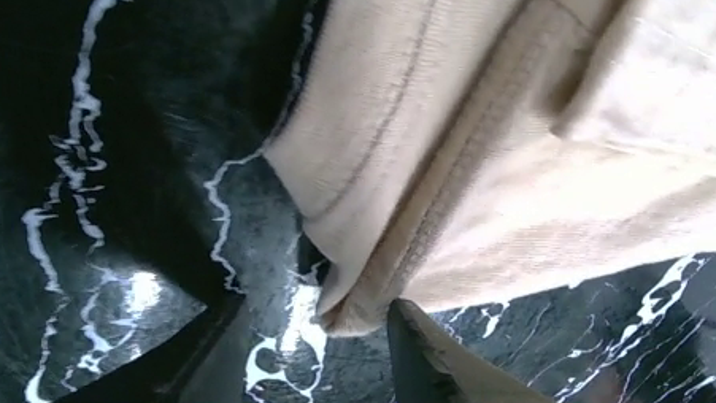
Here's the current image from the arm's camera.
Query: Robot, is the tan cloth near x=567, y=76 under 44 mm from your finger tips? (Y/N)
Result: N.
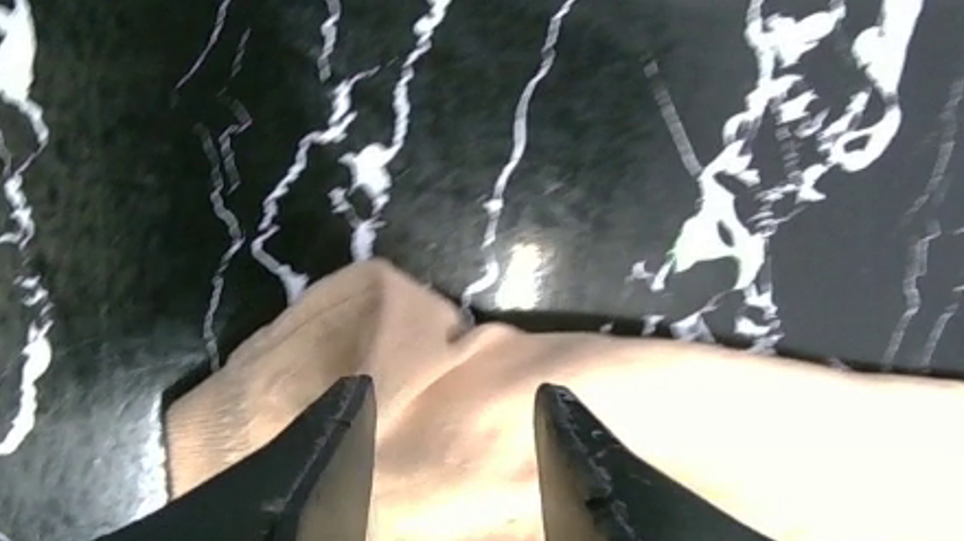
Query: Robot, is the tan cloth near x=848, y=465 under 200 mm from your finger tips? (Y/N)
Result: Y.
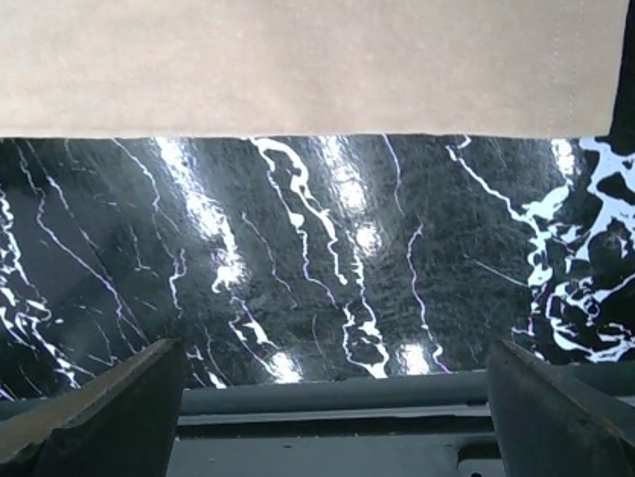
Query: Robot, is the tan cloth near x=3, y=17 under 100 mm from your finger tips? (Y/N)
Result: N.
